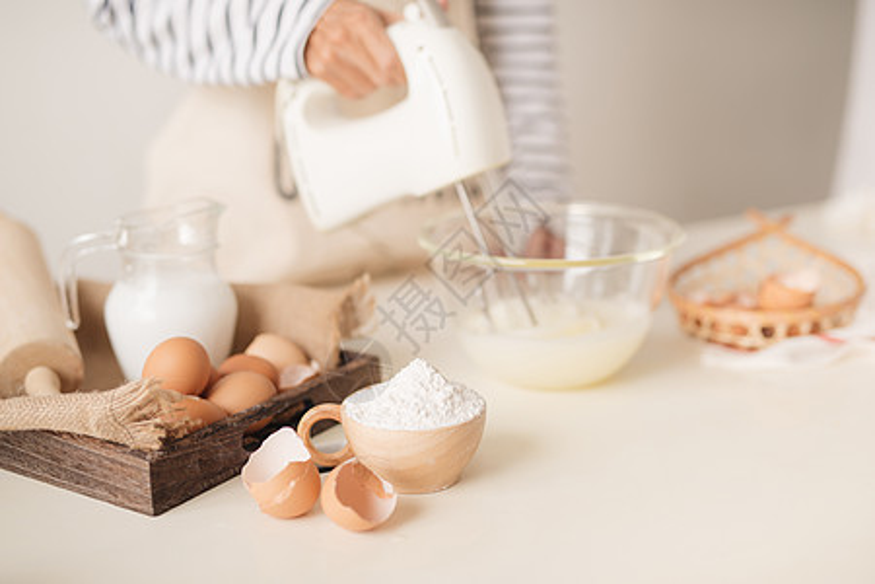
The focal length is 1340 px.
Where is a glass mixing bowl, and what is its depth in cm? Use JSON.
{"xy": [553, 287], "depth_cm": 112.6}
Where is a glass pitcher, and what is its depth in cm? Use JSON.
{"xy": [160, 283], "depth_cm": 103.3}
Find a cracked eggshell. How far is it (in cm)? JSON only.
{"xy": [282, 475], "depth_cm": 88.0}
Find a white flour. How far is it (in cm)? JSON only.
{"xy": [417, 401], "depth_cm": 90.4}
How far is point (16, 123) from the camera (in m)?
1.35
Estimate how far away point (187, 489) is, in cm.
91.1
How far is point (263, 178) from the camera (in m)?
1.31
